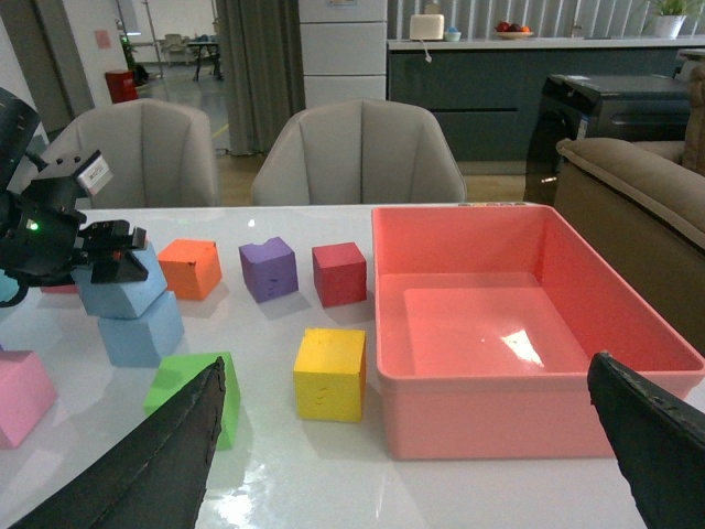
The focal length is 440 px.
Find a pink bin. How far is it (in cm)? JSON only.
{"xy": [498, 303], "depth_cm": 57.7}
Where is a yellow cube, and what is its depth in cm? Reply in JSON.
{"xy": [328, 368], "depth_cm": 38.7}
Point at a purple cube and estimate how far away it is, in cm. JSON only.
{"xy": [270, 261], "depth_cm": 56.9}
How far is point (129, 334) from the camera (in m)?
0.458
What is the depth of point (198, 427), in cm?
8.5
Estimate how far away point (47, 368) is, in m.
0.488
